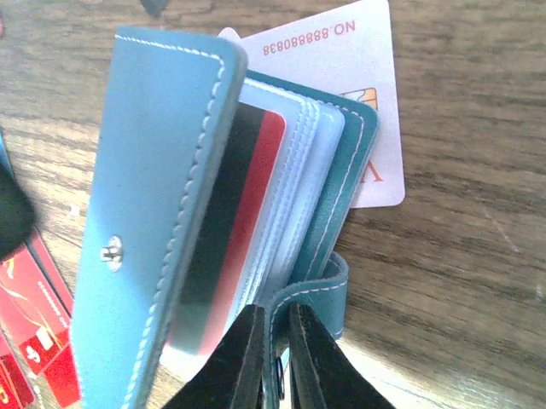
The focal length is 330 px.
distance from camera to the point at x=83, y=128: 13.8 centimetres.
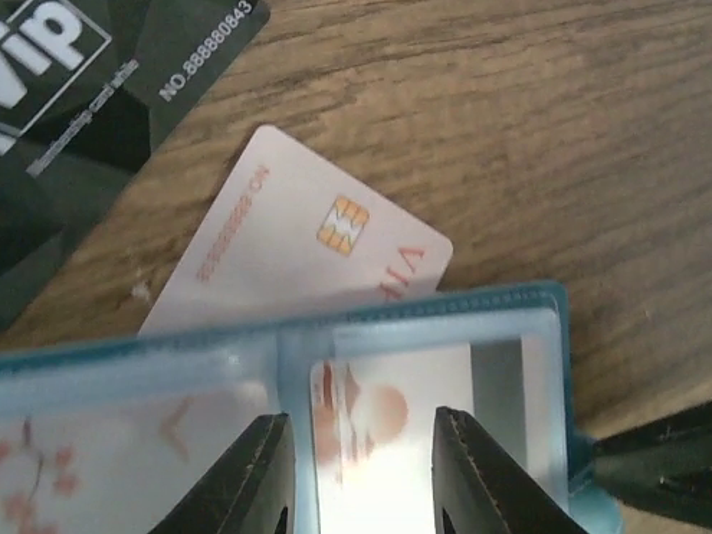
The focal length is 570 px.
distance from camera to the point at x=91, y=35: 10.7 centimetres.
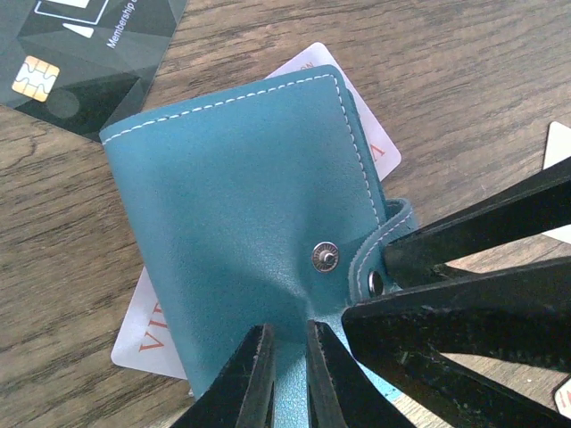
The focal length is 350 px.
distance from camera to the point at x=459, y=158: 14.5 centimetres.
